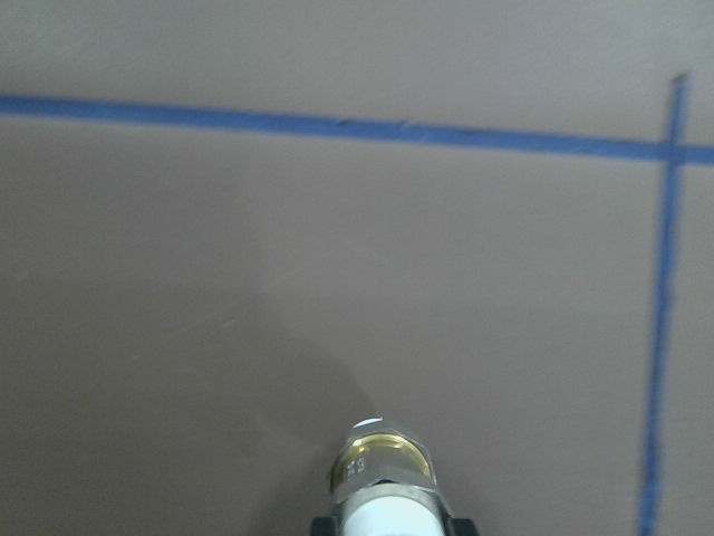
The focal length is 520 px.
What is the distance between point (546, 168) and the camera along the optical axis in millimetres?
253

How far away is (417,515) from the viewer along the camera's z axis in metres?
0.161

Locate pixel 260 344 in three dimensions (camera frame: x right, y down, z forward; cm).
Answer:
(-4.6, 3.5, 24.9)

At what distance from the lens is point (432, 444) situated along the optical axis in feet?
0.813

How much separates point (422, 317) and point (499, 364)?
1.71 inches

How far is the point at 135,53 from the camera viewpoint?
9.90 inches

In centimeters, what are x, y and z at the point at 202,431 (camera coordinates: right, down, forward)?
(-7.4, 7.6, 24.7)

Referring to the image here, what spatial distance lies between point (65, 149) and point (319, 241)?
13.0 centimetres

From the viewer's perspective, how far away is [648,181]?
253mm

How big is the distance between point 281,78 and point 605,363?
0.685 ft

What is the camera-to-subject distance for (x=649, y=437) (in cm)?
25.0

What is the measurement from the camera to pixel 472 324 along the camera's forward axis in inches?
9.86

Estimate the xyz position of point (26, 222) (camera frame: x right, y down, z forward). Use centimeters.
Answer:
(-15.9, -2.3, 24.9)

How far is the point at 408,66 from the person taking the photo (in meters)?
0.253

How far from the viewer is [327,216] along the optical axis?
0.251 m

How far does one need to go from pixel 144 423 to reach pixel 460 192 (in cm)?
18.7

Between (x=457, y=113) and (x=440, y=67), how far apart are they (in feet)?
0.078

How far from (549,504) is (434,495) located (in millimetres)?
107
